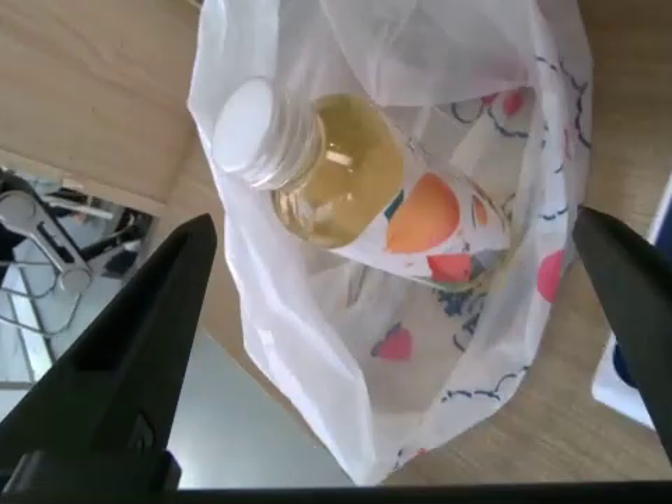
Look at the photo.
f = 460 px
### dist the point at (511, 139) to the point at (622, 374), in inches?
Estimated: 6.4 inches.

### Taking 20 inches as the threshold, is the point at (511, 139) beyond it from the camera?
No.

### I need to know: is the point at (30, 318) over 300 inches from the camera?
No.

